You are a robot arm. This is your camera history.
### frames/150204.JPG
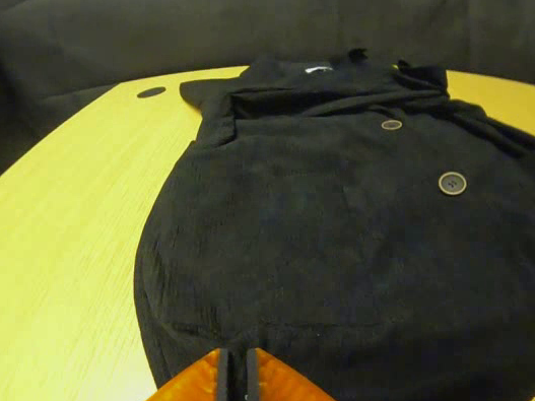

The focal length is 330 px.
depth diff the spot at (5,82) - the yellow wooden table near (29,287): 18 in
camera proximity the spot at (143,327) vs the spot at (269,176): the spot at (143,327)
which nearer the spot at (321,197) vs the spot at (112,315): the spot at (112,315)
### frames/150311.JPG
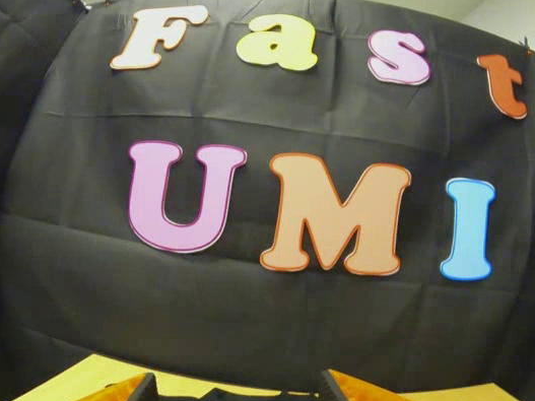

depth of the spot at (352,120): 30 in
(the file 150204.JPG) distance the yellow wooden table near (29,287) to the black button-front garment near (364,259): 9 in
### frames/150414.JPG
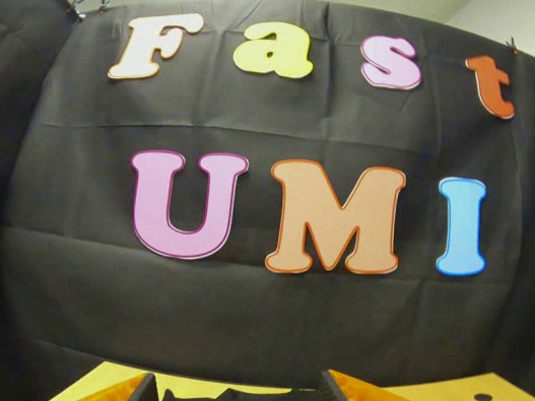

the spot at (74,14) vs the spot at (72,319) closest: the spot at (72,319)
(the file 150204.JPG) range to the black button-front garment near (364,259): 7 in
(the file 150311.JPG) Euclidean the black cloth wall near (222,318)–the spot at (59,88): 37 in
